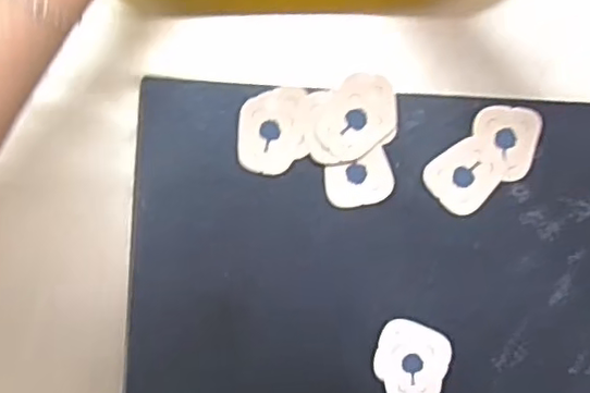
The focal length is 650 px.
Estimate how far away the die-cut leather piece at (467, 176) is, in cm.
34.5
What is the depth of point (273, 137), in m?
0.342
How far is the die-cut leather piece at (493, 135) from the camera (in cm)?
34.3
